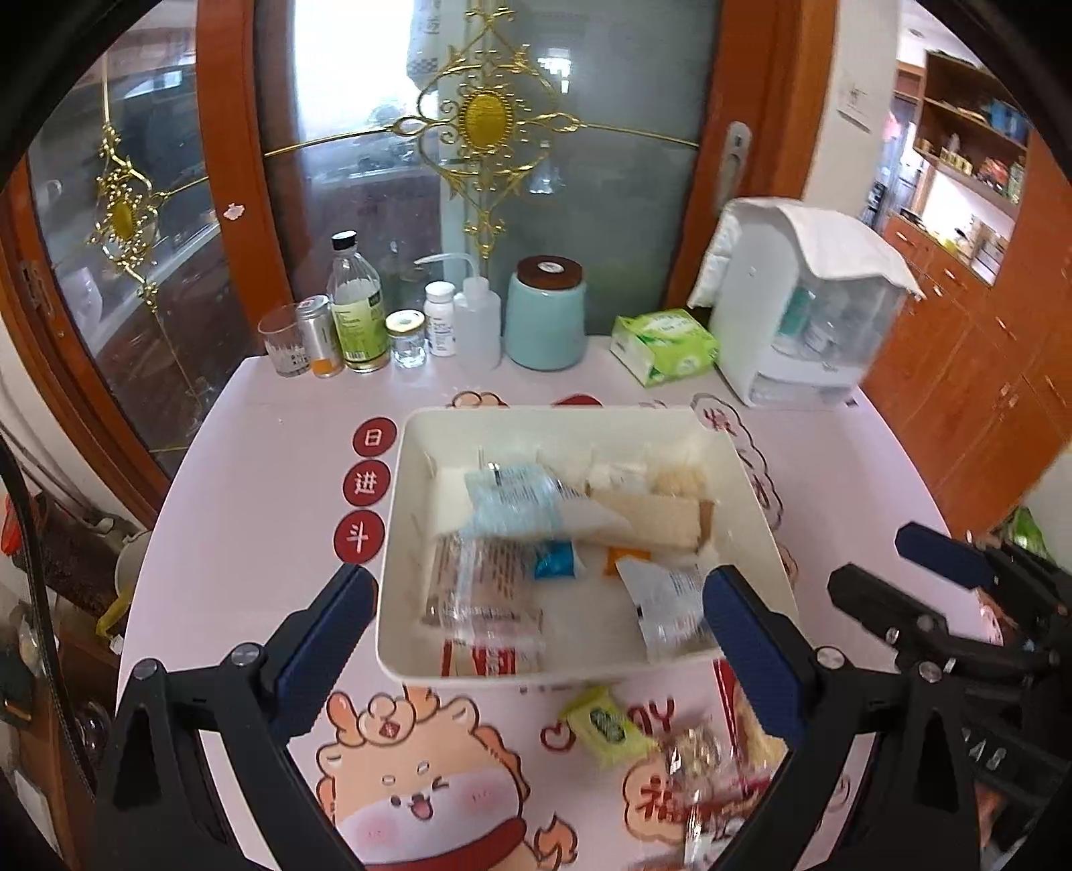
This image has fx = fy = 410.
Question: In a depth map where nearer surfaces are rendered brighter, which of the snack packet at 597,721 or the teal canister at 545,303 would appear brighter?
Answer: the snack packet

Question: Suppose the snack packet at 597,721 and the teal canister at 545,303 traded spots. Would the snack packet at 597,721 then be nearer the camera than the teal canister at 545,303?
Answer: no

